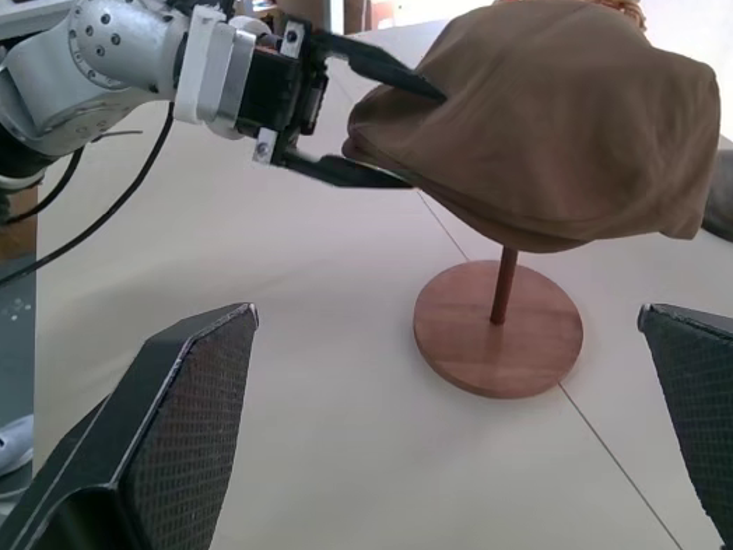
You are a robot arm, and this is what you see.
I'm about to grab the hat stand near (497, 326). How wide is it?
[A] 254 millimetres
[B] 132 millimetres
B
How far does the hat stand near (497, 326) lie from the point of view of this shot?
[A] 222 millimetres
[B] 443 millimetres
B
